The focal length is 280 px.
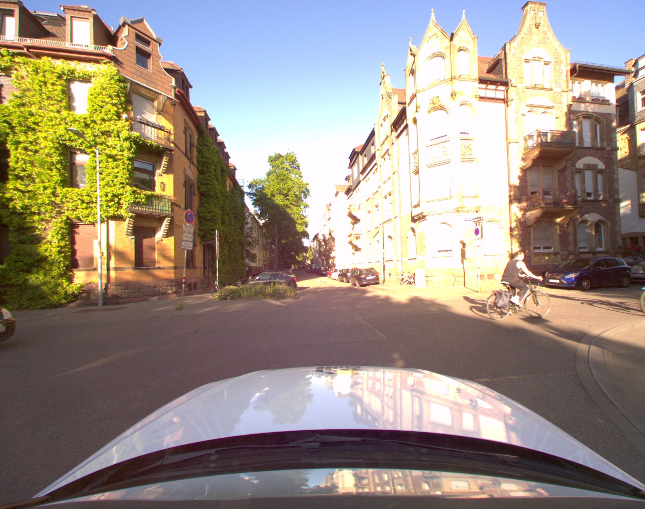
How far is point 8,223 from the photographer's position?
12421 mm

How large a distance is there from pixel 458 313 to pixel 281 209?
29.8 meters

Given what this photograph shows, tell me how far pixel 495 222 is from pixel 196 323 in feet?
56.4

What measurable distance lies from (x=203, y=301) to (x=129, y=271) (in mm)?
3792

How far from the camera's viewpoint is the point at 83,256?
44.0 feet

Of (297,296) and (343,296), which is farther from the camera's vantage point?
(297,296)

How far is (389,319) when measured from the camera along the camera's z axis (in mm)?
7199

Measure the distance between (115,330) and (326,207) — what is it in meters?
60.7

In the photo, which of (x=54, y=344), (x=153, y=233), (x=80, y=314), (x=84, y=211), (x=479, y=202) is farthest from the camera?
(x=479, y=202)

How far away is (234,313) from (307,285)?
16341mm

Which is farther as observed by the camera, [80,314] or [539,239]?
[539,239]

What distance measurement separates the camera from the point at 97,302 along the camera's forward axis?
513 inches

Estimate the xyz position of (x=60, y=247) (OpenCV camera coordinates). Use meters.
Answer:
(-11.61, -0.31, 12.86)

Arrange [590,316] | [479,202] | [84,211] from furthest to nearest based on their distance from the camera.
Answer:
[479,202], [84,211], [590,316]

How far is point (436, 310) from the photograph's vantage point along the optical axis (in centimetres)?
825

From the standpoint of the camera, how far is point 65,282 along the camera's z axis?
1283 centimetres

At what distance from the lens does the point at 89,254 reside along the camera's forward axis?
1341cm

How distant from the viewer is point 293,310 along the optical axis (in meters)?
9.49

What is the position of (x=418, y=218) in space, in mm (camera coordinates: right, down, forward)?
(6484, -2378, 18315)

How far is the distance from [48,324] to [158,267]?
556 cm

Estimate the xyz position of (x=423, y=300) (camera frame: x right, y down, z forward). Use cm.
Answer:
(397, 178, 1056)

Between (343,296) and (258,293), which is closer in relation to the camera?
(343,296)

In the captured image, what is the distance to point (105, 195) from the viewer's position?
1318 centimetres
